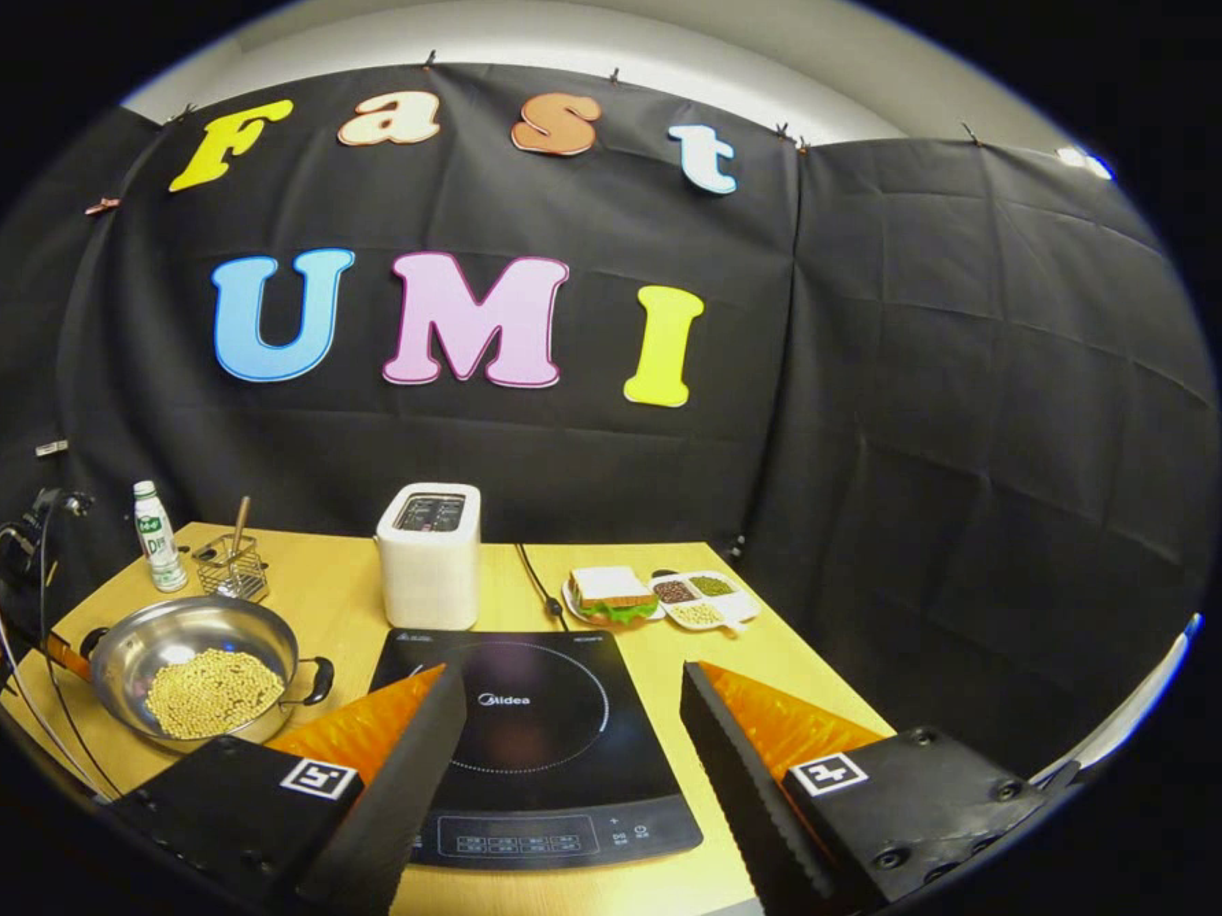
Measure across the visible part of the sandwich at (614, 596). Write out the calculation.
Real span ~ 11.9 cm
Edges: (571, 596), (654, 596)
Apparent span = 654 - 571 = 83 px
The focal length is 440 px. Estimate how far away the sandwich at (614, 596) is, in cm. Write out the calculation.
Depth = focal length * real span / apparent span = 440 * 11.9 / 83 = 63.1 cm
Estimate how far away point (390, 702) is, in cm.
10.9
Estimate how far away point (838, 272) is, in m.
0.863
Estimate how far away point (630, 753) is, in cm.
30.9
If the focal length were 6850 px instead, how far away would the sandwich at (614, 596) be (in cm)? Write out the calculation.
Depth = focal length * real span / apparent span = 6850 * 11.9 / 83 = 982.1 cm
